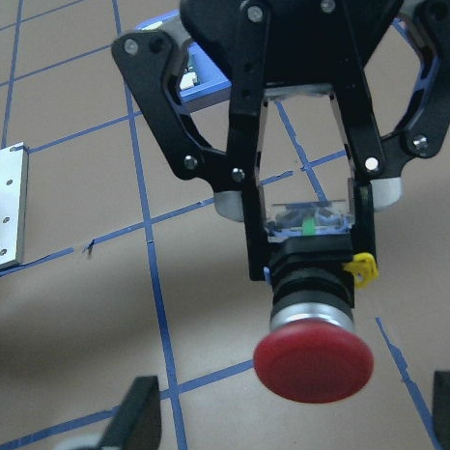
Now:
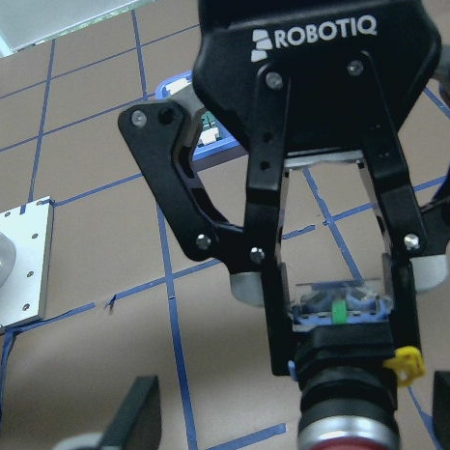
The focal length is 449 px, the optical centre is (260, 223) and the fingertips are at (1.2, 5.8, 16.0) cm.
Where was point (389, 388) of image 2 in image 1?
[347, 286]
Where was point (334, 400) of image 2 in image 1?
[301, 291]
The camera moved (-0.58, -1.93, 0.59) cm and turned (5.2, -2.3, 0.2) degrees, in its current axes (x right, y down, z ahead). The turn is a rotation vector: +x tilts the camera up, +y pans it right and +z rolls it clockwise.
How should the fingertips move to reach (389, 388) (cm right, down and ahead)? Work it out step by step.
Match in image 1: (347, 286)
Lens distortion: small
Corrected for the turn = (347, 286) rotated by (-5.2, 2.3, -0.2) degrees = (368, 329)
Parallax in y = 329 − 388 = -59 px
Pixels from centre = 329 − 223 = 106 px
Depth = (focal length × move down − pixels from centre × move ahead) / parallax = (449 × (-1.93) − 106 × 0.59) / (-59) = (-866.57 − 62.54) / (-59) = -929.11 / (-59) = 15.7 cm
Right of the camera = (x − centre x) × depth / focal length = (389 − 260) × 15.7 / 449 = 4.5 cm
Down from the camera = (y − centre y) × depth / focal length = (388 − 223) × 15.7 / 449 = 5.8 cm
Offset = (right, down, depth) − fingertips = (4.5, 5.8, 15.7) − (1.2, 5.8, 16.0) = (3.3, 0.0, -0.3) cm
Between the fingers? maybe
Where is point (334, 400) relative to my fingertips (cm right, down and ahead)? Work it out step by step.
Match in image 1: (301, 291)
Lens distortion: small
Corrected for the turn = (301, 291) rotated by (-5.2, 2.3, -0.2) degrees = (320, 334)
Parallax in y = 334 − 400 = -66 px
Pixels from centre = 334 − 223 = 111 px
Depth = (focal length × move down − pixels from centre × move ahead) / parallax = (449 × (-1.93) − 111 × 0.59) / (-66) = (-866.57 − 65.49) / (-66) = -932.06 / (-66) = 14.1 cm
Right of the camera = (x − centre x) × depth / focal length = (334 − 260) × 14.1 / 449 = 2.3 cm
Down from the camera = (y − centre y) × depth / focal length = (400 − 223) × 14.1 / 449 = 5.6 cm
Offset = (right, down, depth) − fingertips = (2.3, 5.6, 14.1) − (1.2, 5.8, 16.0) = (1.1, -0.2, -1.9) cm
Between the fingers? yes
